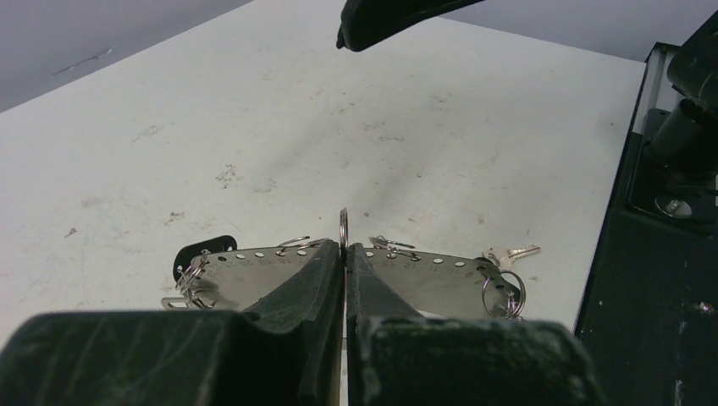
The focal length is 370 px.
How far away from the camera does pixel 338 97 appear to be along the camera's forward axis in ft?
1.63

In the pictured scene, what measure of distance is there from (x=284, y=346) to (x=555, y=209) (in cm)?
37.3

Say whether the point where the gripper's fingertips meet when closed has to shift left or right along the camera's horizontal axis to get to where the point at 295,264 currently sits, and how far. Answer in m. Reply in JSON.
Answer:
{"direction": "left", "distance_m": 0.021}

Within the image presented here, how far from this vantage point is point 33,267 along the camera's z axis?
31.9 centimetres

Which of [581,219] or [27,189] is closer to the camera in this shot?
[581,219]

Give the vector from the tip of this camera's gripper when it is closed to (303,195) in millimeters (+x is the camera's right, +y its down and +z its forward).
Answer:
(-49, -29, 223)

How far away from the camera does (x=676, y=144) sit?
358 millimetres

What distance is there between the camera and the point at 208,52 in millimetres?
597

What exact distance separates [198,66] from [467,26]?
18.16 inches

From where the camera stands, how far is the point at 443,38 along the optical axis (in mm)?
615

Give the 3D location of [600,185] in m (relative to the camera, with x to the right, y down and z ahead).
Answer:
(0.254, -0.023, 0.378)

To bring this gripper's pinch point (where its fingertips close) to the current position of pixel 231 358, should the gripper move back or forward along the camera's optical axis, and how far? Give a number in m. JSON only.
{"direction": "back", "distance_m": 0.113}

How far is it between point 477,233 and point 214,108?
367mm

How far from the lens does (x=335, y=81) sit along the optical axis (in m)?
0.52

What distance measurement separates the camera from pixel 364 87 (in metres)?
0.51

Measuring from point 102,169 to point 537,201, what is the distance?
18.40 inches

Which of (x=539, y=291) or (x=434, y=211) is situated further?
(x=434, y=211)

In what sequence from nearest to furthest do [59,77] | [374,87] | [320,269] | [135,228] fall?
[320,269], [135,228], [374,87], [59,77]

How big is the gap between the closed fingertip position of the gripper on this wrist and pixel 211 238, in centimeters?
22.8

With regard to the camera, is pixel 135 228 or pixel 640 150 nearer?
pixel 135 228

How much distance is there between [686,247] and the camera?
321 millimetres

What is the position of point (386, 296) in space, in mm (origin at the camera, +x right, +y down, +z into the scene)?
(7, 21, 88)

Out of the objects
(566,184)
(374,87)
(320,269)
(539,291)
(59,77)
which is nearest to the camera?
(320,269)

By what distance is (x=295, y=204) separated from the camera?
36.5 cm

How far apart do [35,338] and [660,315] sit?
1.204 ft

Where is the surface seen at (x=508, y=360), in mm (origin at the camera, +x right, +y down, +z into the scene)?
(13, 13, 31)

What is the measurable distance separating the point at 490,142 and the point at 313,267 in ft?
1.22
